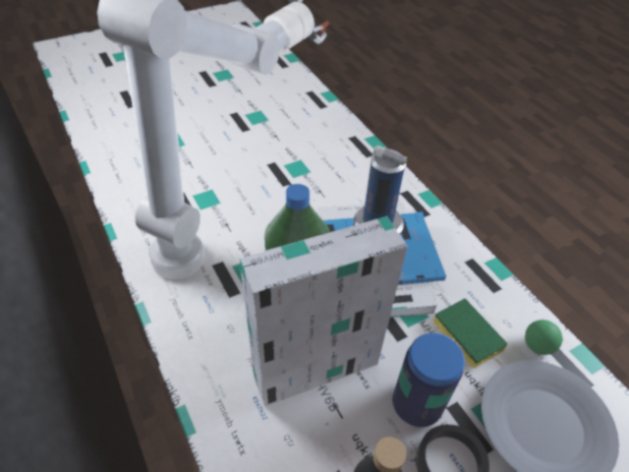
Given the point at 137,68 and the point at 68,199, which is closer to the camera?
the point at 137,68

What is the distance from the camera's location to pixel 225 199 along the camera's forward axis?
1064 millimetres

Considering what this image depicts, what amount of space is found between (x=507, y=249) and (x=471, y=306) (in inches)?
43.10

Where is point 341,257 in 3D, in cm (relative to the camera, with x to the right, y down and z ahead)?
(3.1, 2.4, 59.8)

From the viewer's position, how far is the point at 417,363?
671 mm

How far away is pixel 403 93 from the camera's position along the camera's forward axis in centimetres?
252.7

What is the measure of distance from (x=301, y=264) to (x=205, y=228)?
464 millimetres

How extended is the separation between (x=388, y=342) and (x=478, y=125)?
1777mm

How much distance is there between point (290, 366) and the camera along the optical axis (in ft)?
2.344

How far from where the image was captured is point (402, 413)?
0.752 m

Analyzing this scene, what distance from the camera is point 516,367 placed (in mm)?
812

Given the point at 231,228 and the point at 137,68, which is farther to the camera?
the point at 231,228

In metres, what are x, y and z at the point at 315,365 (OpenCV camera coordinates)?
(0.002, 0.183, 0.743)

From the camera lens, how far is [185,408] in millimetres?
770

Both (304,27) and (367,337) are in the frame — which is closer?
(367,337)

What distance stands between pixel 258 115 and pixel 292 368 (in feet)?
2.369

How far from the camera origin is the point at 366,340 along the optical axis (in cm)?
74.9
